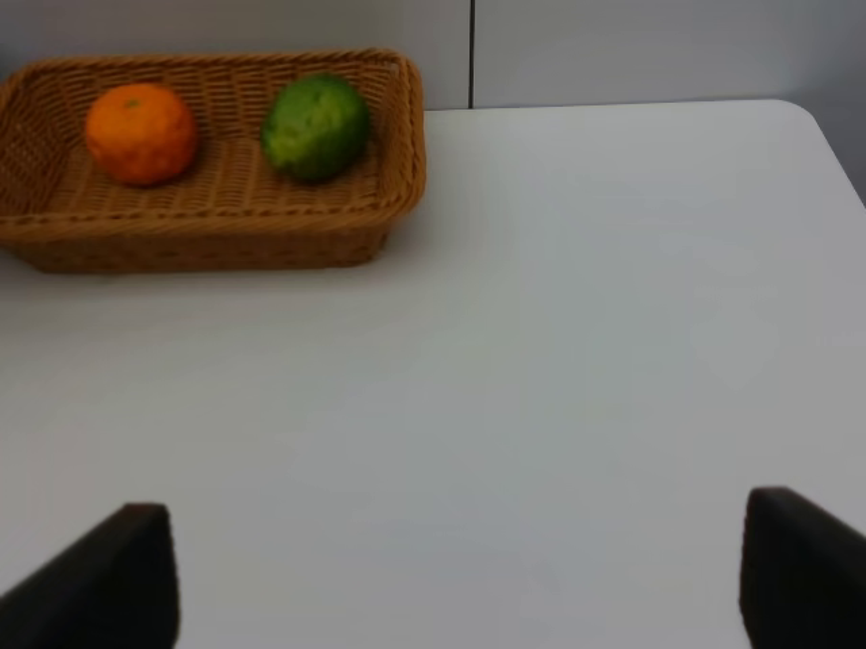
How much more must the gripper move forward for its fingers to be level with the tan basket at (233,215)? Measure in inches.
15.0in
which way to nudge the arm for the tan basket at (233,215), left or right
left
